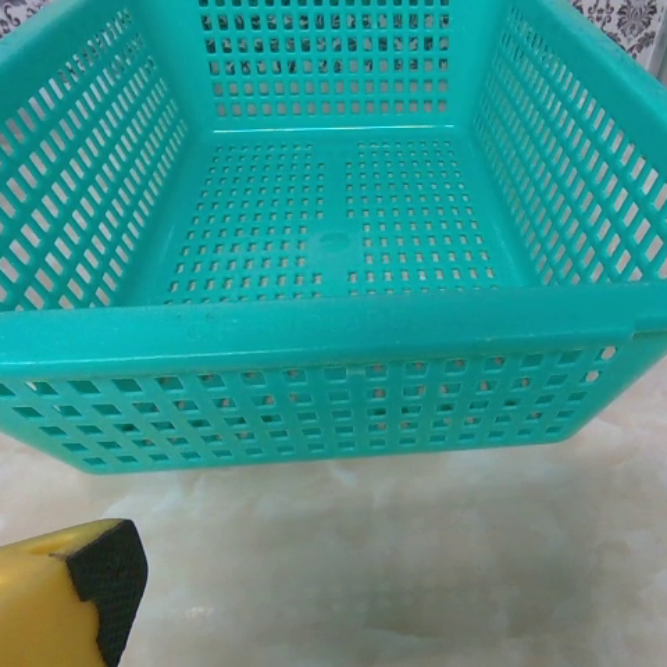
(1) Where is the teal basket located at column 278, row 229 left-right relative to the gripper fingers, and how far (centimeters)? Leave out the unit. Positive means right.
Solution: -7.5
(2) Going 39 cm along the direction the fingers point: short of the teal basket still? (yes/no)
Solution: no
